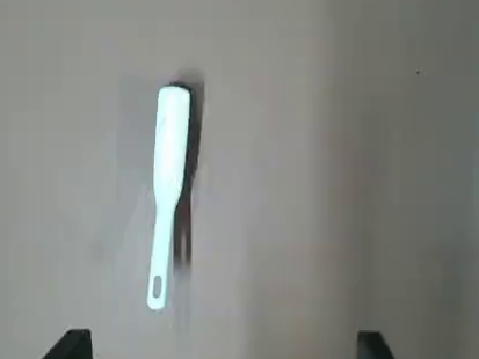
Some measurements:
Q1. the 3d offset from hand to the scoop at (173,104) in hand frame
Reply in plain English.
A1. 4 inches to the left, 4 inches up and 16 inches forward to get there.

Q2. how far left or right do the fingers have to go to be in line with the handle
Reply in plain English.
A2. About 4 inches to the left.

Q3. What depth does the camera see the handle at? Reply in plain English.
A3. I'd say 23 inches.

